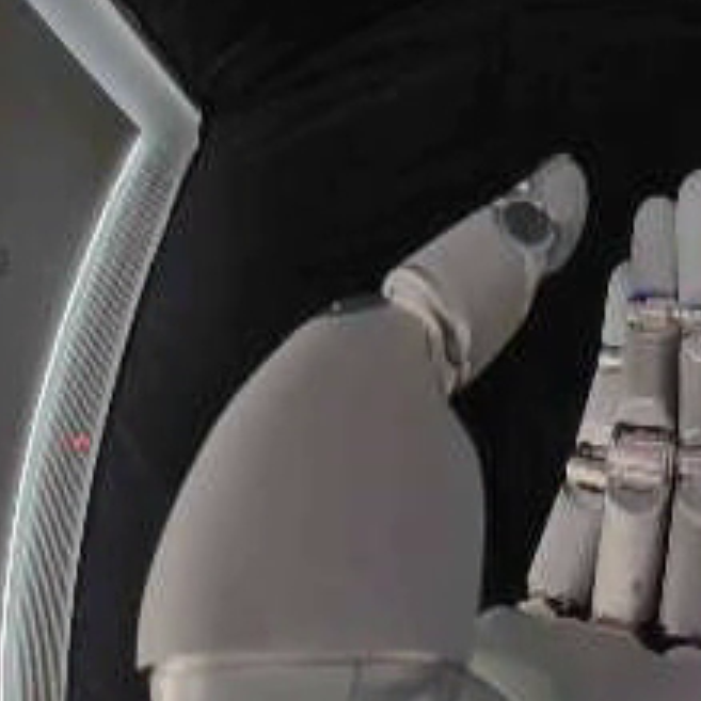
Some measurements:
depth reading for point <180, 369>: 1.31 m.
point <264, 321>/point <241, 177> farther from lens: Point <241, 177>.
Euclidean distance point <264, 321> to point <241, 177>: 0.52 m.
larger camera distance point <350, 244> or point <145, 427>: Point <145, 427>.
